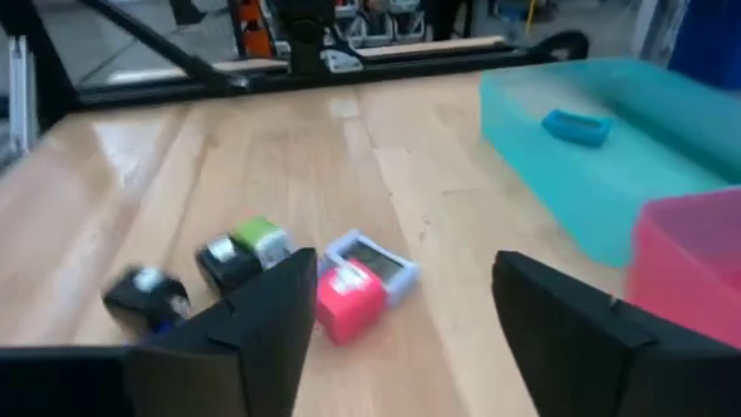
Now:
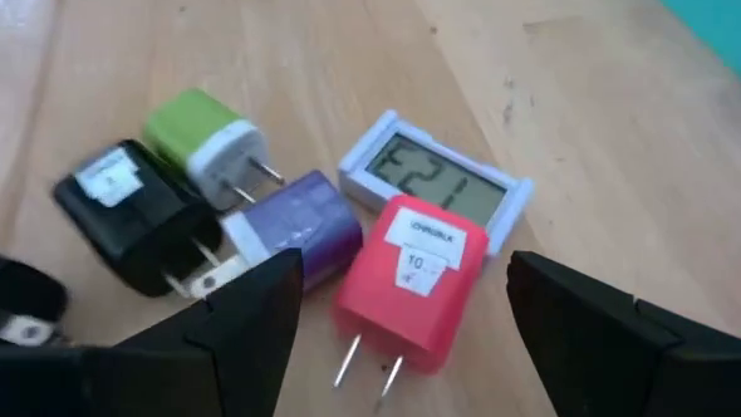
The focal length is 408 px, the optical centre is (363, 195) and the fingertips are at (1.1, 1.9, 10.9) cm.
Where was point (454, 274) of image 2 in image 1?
[359, 290]
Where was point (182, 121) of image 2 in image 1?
[253, 228]
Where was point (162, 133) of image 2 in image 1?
[243, 232]
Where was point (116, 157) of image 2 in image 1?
[224, 239]
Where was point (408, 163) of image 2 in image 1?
[359, 253]
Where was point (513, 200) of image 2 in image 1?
[405, 270]
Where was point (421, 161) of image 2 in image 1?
[367, 253]
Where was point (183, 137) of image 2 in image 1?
[253, 234]
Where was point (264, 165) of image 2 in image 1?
[289, 251]
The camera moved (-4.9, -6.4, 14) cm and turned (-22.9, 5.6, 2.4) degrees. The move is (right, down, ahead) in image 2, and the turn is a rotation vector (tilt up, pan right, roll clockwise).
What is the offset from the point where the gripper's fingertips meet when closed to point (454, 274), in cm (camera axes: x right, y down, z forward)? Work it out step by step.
Same point in image 1: (359, 290)
Lens distortion: small
Corrected for the turn = (359, 290) rotated by (22.9, -5.6, -2.4) degrees = (319, 125)
Shift in y = 125 - 274 = -149 px
Pixels from centre = 125 - 195 = -70 px
Depth = (focal length * move down - pixels from centre * move ahead) / shift = (408 * (-6.4) - (-70) * 14) / (-149) = (-2611.2 - (-980)) / (-149) = -1631.2 / (-149) = 10.9 cm
Right of the camera = (x - centre x) * depth / focal length = (454 - 363) * 10.9 / 408 = 2.4 cm
Down from the camera = (y - centre y) * depth / focal length = (274 - 195) * 10.9 / 408 = 2.1 cm
Offset = (right, down, depth) - fingertips = (2.4, 2.1, 10.9) - (1.1, 1.9, 10.9) = (1.3, 0.2, 0.0) cm
Would closing now pinch that exact spot? yes
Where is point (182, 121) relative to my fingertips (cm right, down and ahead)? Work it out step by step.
Same point in image 1: (253, 228)
Lens distortion: small
Corrected for the turn = (253, 228) rotated by (22.9, -5.6, -2.4) degrees = (200, 65)
Shift in y = 65 - 121 = -56 px
Pixels from centre = 65 - 195 = -130 px
Depth = (focal length * move down - pixels from centre * move ahead) / shift = (408 * (-6.4) - (-130) * 14) / (-56) = (-2611.2 - (-1820)) / (-56) = -791.2 / (-56) = 14.1 cm
Right of the camera = (x - centre x) * depth / focal length = (182 - 363) * 14.1 / 408 = -6.3 cm
Down from the camera = (y - centre y) * depth / focal length = (121 - 195) * 14.1 / 408 = -2.6 cm
Offset = (right, down, depth) - fingertips = (-6.3, -2.6, 14.1) - (1.1, 1.9, 10.9) = (-7.4, -4.5, 3.2) cm
Would closing now pinch that exact spot? no
